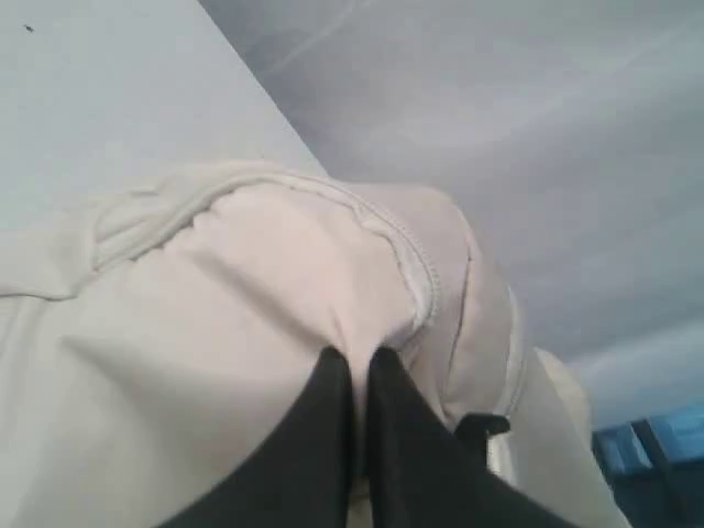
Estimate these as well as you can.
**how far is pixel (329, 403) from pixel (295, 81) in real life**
Straight line: 0.559 meters.

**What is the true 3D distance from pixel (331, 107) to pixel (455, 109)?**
Straight line: 0.140 meters.

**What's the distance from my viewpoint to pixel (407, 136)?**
Close to 0.633 meters.

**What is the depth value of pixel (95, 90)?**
0.368 meters or so.

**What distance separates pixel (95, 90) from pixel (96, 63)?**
Roughly 0.026 meters in a straight line.

